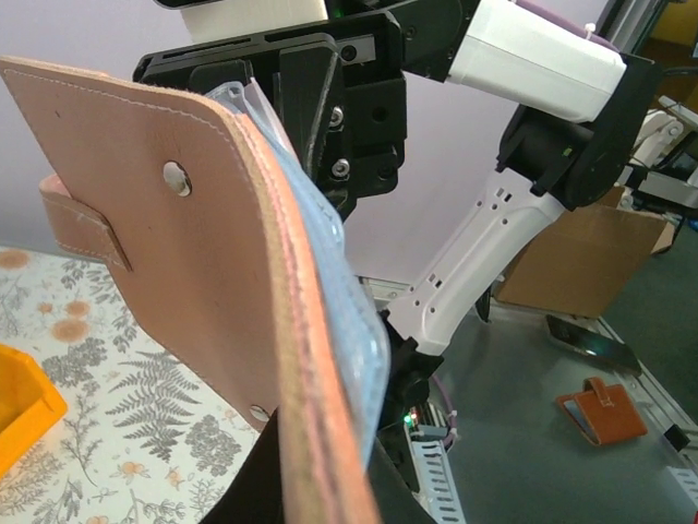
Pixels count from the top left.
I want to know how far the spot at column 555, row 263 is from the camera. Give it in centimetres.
87.8cm or so.
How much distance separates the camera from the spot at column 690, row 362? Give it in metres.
The depth is 2.552m.
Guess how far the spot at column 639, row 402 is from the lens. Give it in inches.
Its depth is about 30.8in.
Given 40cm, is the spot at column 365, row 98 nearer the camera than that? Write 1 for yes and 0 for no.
1
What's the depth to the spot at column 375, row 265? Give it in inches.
I'd estimate 33.6in.
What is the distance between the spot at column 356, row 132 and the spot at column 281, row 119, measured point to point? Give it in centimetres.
Just about 5.5cm.
